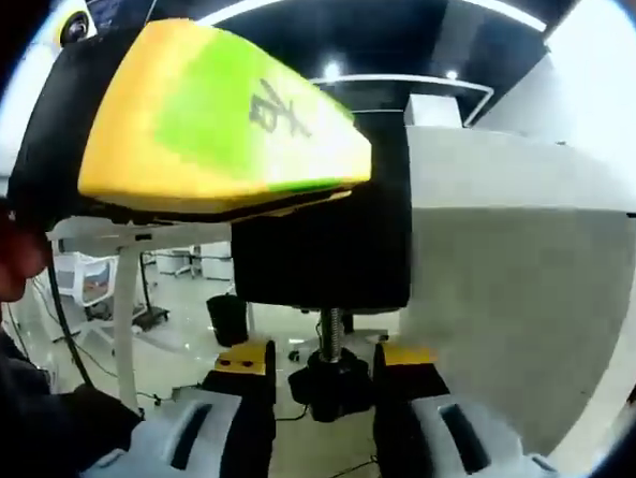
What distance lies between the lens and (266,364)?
0.078 meters

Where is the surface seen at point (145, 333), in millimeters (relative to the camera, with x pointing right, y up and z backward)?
(-1188, -652, -1118)

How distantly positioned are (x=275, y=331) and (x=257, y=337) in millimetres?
131

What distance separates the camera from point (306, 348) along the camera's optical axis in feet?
3.851

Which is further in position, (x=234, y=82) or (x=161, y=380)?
(x=161, y=380)

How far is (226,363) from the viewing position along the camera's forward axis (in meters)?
0.075

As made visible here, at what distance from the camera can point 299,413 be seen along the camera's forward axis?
2.232ft

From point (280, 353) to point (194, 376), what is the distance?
0.490 meters

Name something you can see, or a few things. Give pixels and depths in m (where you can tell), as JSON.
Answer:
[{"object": "screw knob", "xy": [329, 386], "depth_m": 0.076}, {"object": "table", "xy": [511, 297]}, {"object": "clamp fixture", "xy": [323, 248], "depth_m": 0.056}]

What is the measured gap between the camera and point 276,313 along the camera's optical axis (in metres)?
1.700

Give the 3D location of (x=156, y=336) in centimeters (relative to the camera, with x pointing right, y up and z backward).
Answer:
(-107.9, -65.2, -111.8)

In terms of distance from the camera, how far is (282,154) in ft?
0.088

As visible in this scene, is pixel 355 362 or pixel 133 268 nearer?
pixel 355 362

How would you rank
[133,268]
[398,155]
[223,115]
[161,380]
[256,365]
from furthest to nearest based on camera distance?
[161,380], [133,268], [256,365], [398,155], [223,115]

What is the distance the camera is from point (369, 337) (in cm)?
118.1

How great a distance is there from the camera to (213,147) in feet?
0.067

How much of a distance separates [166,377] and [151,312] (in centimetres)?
83.9

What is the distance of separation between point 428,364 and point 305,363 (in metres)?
1.130
